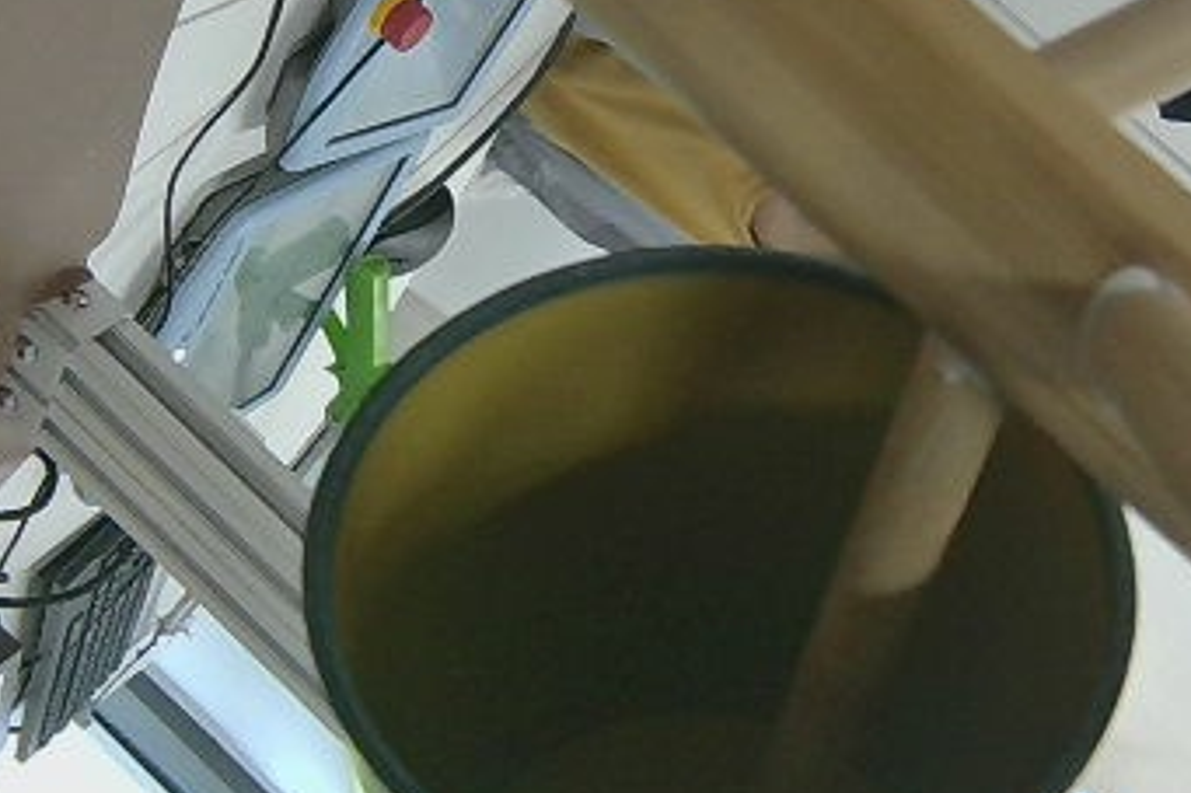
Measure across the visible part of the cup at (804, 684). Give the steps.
Actual size: about 7.0 cm
Edges: (326, 684), (1119, 684)
Apparent size = 1119 - 326 = 793 px
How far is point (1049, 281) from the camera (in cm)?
13.5
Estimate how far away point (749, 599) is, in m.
0.201
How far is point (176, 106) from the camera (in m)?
0.841
